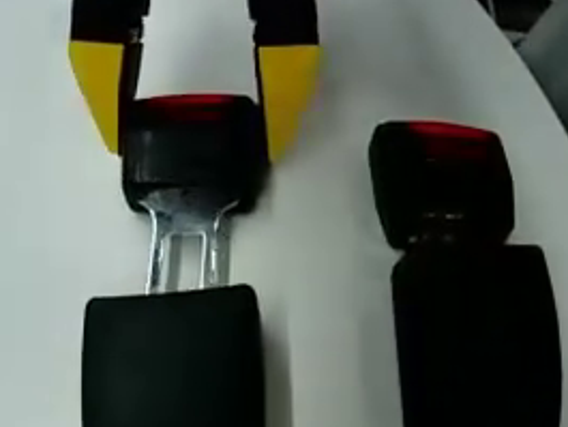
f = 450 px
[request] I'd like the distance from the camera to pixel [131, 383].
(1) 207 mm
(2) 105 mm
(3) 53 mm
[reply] (2) 105 mm
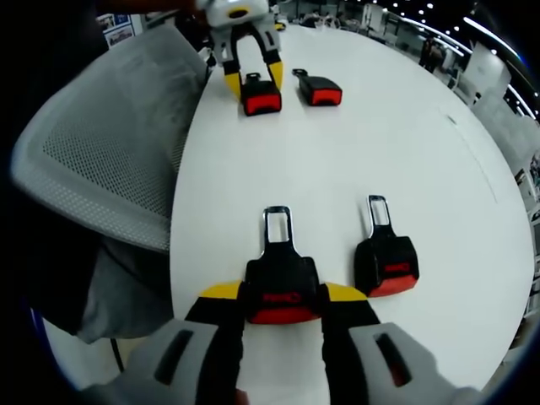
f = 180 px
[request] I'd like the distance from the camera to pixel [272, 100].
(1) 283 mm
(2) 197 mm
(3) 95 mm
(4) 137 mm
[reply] (2) 197 mm
